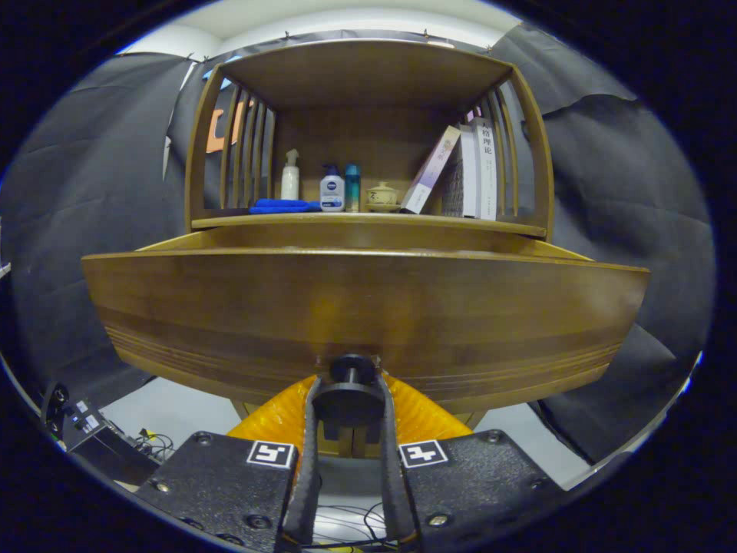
Operator: How much distance separates the camera from pixel column 339, row 164? A rough figure will do. Don't use digits.
Robot: sixty centimetres
Operator: Find the distance between pixel column 449, row 328 and pixel column 263, row 259. A rough figure will do. Don't use digits.
Robot: twelve centimetres
Operator: Is it pixel column 449, row 328 or pixel column 505, row 142 that's closer to the camera?
Robot: pixel column 449, row 328
Operator: From where this photo was taken, how far away is pixel column 490, row 323? A rough figure will do. Don't use digits.
Robot: fifteen centimetres
Operator: between pixel column 175, row 193 and pixel column 263, row 259 which is further from camera
Robot: pixel column 175, row 193
